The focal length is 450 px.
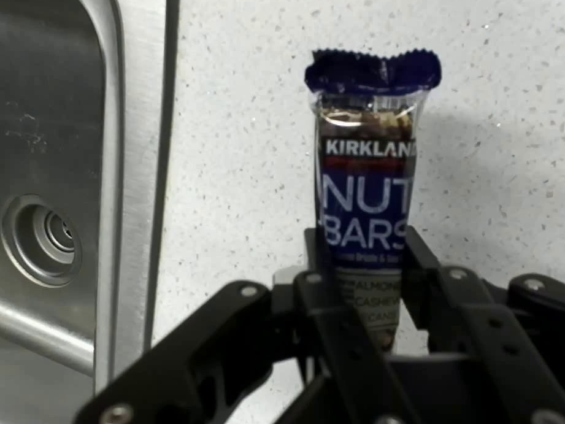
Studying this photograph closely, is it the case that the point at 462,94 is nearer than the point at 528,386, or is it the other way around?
the point at 528,386

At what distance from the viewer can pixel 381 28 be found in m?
0.21

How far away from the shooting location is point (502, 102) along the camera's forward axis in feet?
0.69

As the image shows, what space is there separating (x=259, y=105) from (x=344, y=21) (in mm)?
60

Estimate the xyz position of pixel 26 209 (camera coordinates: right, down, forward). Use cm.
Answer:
(-28.8, -0.3, 50.2)

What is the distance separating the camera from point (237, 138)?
9.91 inches

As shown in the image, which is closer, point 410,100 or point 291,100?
point 410,100

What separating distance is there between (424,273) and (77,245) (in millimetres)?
439

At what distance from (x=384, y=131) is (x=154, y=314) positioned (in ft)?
0.73

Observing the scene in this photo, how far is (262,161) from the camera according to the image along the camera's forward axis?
0.824 feet

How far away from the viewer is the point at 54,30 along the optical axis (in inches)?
16.18

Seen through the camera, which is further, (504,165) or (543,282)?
(504,165)

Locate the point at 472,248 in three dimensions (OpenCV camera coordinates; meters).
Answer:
(0.097, 0.019, 0.232)

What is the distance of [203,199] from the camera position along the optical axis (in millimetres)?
269

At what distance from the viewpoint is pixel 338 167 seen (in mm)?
151

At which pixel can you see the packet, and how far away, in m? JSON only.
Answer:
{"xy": [370, 194], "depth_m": 0.151}

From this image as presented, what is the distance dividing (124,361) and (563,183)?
293mm

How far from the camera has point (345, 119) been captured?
0.15m
